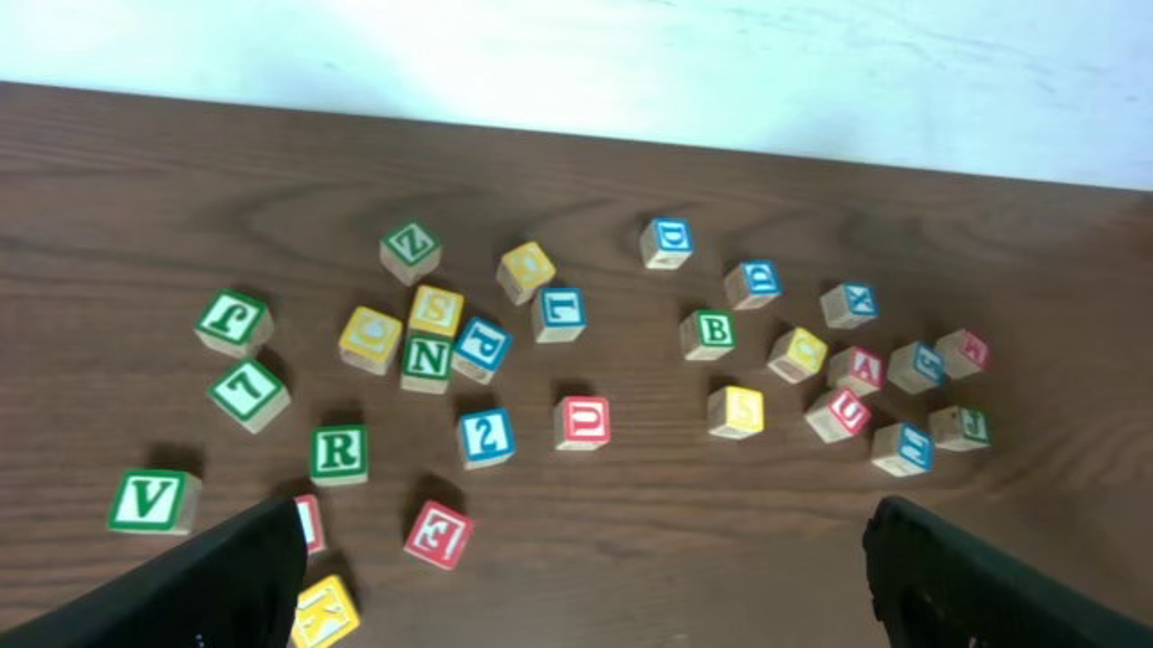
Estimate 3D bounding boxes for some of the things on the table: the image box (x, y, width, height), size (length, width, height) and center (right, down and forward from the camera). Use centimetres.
green letter block: [195, 290, 79, 68]; [3.4, 3.3, 3.0]; [-20.8, 0.4, 36.0] cm
yellow letter block: [339, 306, 63, 68]; [3.3, 3.1, 3.1]; [-13.3, 1.4, 38.0] cm
green letter block: [402, 333, 50, 61]; [3.3, 2.8, 3.1]; [-10.0, 2.8, 38.5] cm
green letter block: [380, 221, 61, 65]; [3.4, 3.3, 3.0]; [-11.6, -4.7, 41.2] cm
yellow letter block: [497, 241, 58, 63]; [3.4, 3.3, 3.0]; [-3.9, -3.4, 43.2] cm
yellow letter block: [708, 387, 56, 52]; [3.3, 3.3, 3.2]; [11.7, 6.9, 43.8] cm
green letter block: [679, 310, 58, 50]; [3.3, 3.2, 3.1]; [10.1, 1.2, 45.8] cm
yellow letter block: [767, 328, 60, 55]; [3.5, 3.2, 3.2]; [17.5, 2.7, 47.5] cm

